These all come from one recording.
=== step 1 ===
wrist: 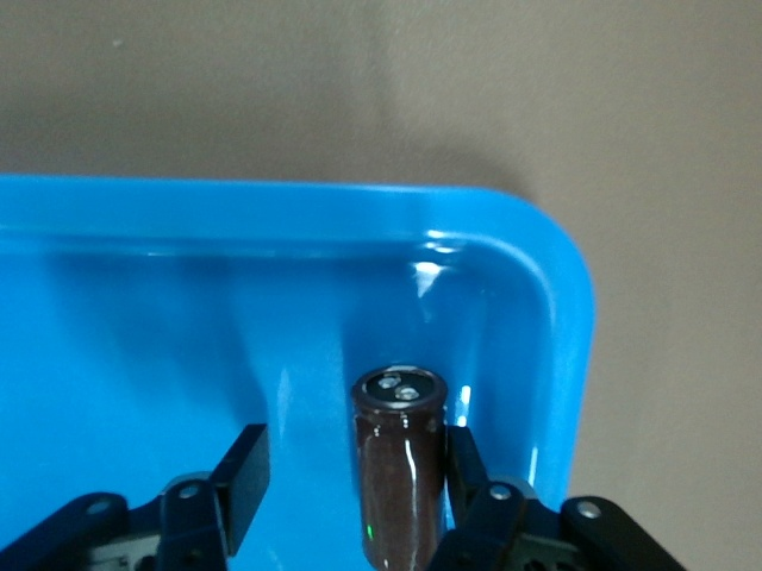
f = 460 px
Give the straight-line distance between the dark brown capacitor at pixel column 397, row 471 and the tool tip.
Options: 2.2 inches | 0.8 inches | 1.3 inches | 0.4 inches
1.3 inches
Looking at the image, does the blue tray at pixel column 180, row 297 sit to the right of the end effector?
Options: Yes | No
No
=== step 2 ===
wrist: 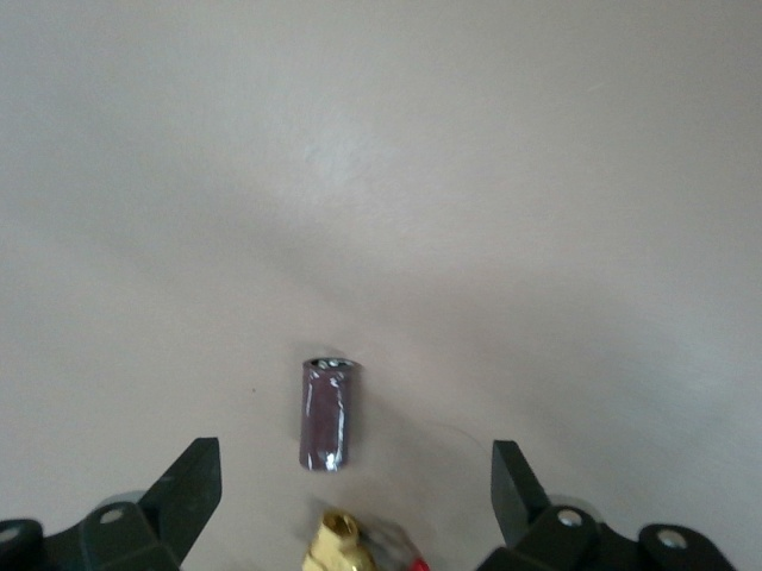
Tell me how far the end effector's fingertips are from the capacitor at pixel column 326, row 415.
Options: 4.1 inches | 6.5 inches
4.1 inches
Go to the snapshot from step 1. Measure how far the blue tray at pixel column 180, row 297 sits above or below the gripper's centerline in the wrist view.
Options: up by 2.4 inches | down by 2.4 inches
up by 2.4 inches
